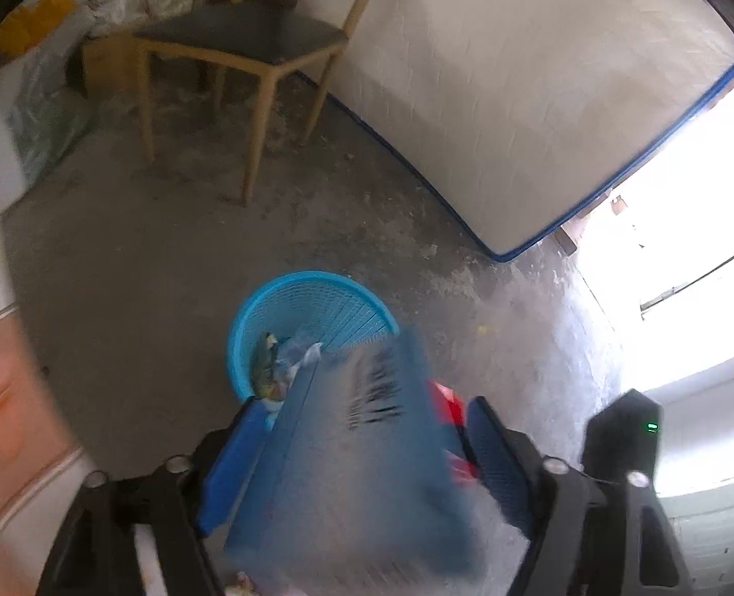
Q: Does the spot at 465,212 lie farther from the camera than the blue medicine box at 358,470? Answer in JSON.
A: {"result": true}
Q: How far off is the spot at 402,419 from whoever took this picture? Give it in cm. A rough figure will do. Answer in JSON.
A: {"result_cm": 10}
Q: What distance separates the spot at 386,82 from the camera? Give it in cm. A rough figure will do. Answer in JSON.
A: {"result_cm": 89}
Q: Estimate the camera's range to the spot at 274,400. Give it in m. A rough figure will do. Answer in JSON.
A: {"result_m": 0.51}
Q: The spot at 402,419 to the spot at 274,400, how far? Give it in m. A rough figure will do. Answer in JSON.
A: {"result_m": 0.47}
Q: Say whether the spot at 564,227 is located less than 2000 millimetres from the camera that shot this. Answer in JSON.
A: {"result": true}
